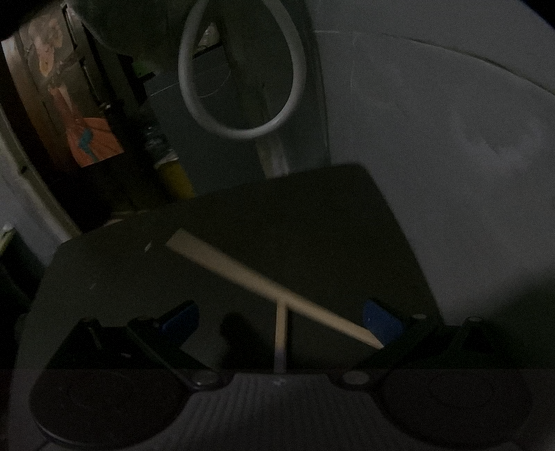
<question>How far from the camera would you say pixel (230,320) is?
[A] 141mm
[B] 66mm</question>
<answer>[A] 141mm</answer>
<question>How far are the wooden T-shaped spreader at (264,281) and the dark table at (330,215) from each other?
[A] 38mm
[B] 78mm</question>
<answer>[B] 78mm</answer>
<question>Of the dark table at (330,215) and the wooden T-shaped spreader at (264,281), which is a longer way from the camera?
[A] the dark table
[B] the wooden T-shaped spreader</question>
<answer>[A] the dark table</answer>
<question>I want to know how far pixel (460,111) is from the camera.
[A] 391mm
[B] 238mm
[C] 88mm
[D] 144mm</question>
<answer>[C] 88mm</answer>
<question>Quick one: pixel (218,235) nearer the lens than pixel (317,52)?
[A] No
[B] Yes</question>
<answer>[B] Yes</answer>
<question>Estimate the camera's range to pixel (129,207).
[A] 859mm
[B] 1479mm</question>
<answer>[B] 1479mm</answer>
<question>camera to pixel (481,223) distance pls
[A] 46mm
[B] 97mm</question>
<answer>[B] 97mm</answer>
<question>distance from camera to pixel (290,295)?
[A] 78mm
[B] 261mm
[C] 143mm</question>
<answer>[C] 143mm</answer>
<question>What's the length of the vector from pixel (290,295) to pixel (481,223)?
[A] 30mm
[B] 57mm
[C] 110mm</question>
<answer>[C] 110mm</answer>
